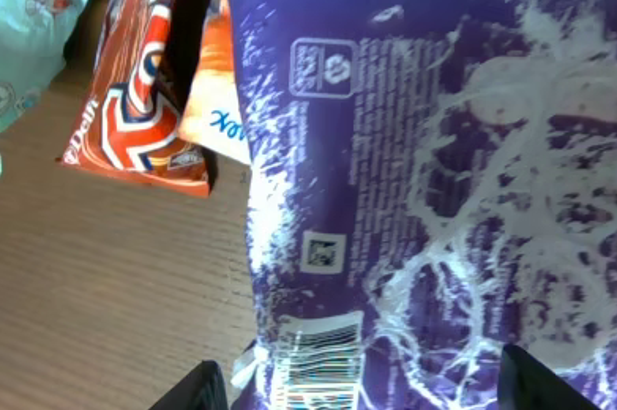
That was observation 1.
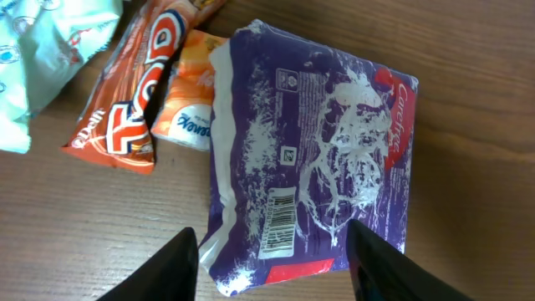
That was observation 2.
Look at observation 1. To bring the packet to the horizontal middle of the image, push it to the left.
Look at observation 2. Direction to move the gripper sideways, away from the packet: right.
